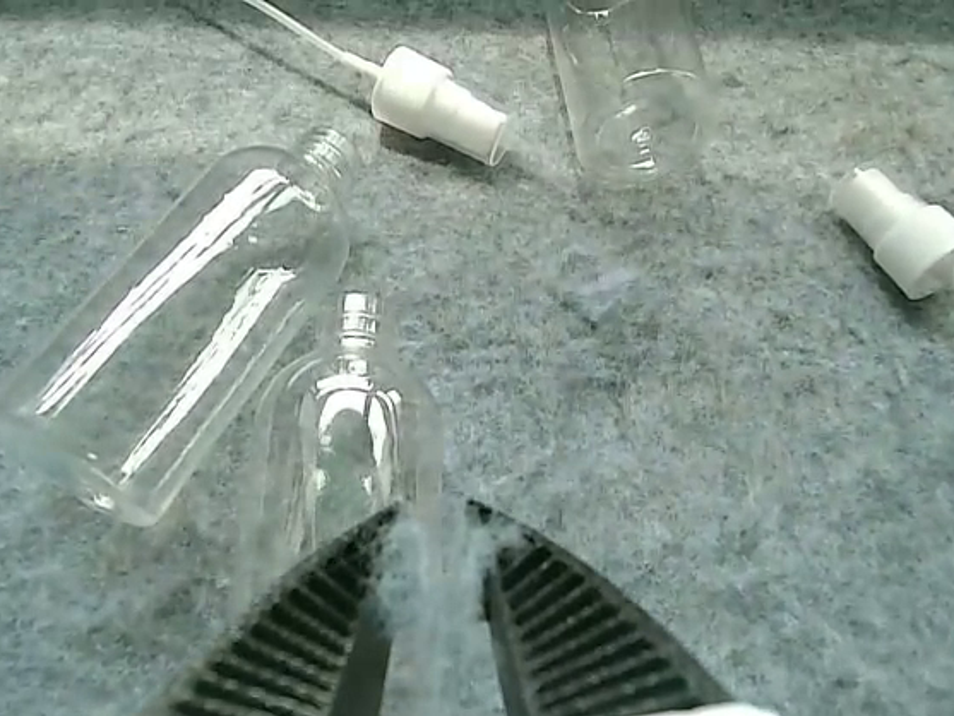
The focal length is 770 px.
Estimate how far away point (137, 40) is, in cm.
26.0
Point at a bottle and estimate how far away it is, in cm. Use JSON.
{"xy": [124, 401], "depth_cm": 16.0}
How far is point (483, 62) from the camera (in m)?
0.27
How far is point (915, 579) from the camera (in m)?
0.19
